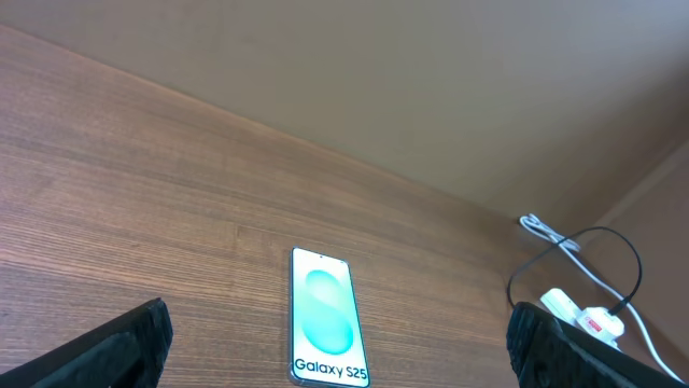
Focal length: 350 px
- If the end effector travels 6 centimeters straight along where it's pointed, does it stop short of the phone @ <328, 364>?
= yes
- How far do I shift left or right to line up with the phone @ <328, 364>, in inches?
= left: 0.5
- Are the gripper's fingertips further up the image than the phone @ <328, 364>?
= yes
